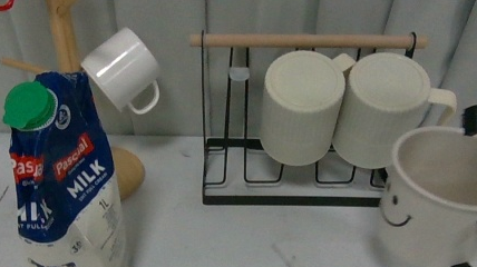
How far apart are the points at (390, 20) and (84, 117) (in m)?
0.36
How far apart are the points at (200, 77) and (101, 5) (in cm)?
13.9
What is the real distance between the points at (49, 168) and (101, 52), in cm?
21.5
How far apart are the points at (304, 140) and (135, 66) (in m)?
0.21
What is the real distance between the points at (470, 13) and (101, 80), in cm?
42.3
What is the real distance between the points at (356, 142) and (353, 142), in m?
0.002
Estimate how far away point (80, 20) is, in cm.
43.8
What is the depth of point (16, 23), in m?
0.52
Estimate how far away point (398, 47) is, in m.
0.48
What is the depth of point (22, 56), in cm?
54.2
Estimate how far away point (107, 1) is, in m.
0.50
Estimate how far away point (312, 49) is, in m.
0.50
